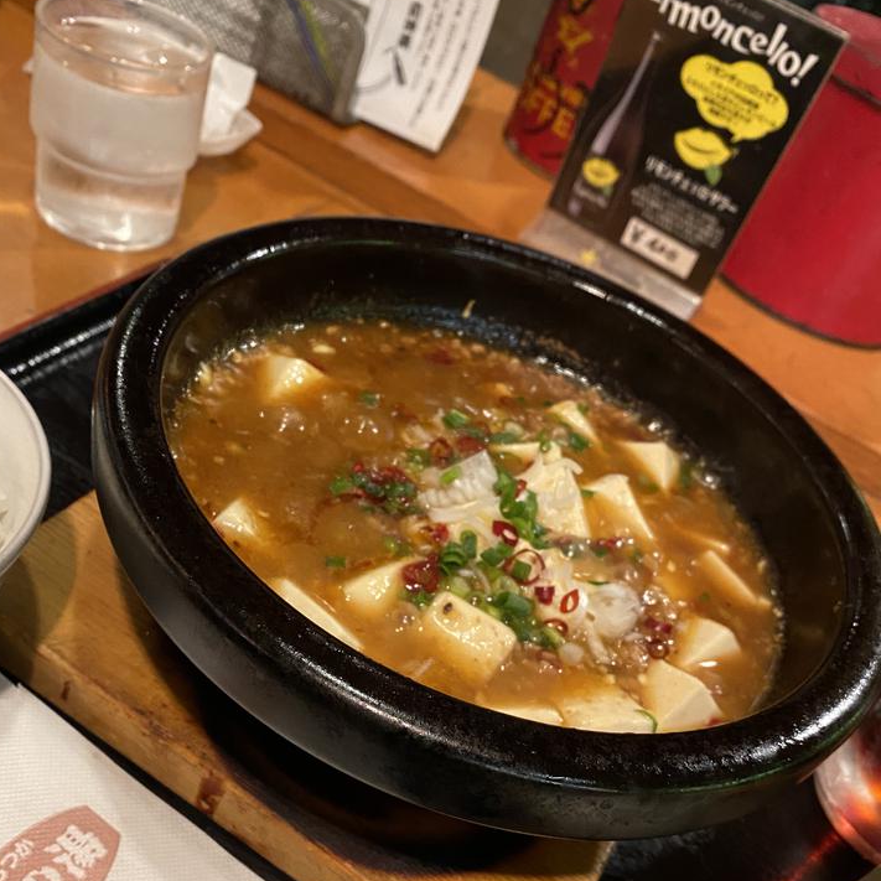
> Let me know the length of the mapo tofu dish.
roughly 17.3 centimeters
